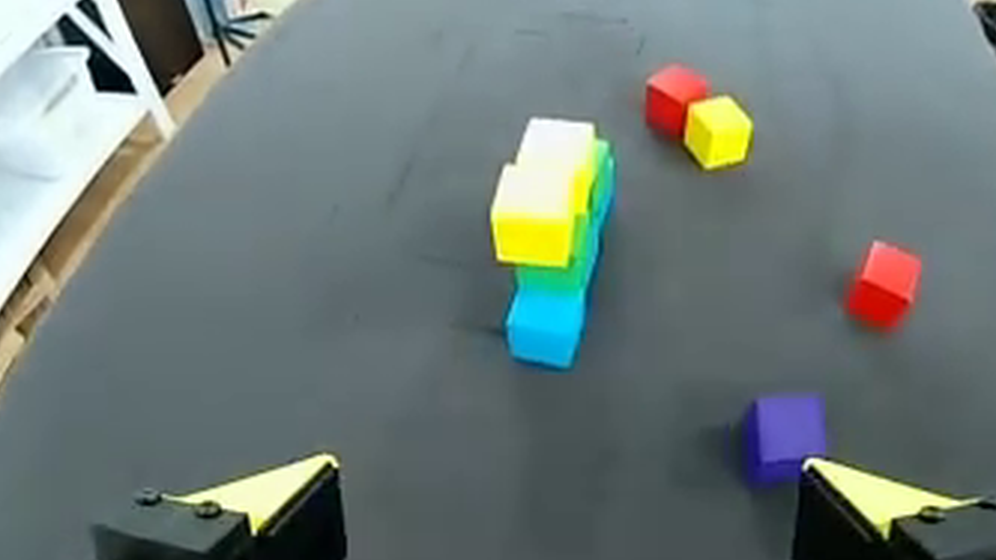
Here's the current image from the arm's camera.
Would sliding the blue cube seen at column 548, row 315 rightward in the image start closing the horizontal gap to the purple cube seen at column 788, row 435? Yes.
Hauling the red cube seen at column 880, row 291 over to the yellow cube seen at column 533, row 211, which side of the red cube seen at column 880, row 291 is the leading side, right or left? Left.
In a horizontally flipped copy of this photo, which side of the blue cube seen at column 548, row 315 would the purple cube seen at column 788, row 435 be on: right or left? Left.
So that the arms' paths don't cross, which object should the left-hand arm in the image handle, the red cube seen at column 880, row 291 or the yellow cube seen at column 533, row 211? The yellow cube.
